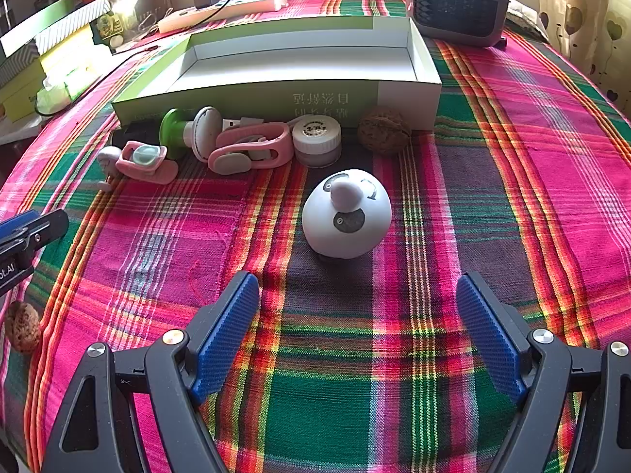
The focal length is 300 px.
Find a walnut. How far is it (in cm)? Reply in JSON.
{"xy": [384, 129], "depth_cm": 15.9}
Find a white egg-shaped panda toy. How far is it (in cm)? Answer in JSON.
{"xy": [346, 214], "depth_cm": 12.0}
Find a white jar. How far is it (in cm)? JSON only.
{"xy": [316, 138], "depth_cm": 15.4}
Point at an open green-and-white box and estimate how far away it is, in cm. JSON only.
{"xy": [304, 66], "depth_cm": 25.0}
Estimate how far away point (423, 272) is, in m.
0.12
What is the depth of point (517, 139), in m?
0.18
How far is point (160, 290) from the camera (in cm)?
11.4
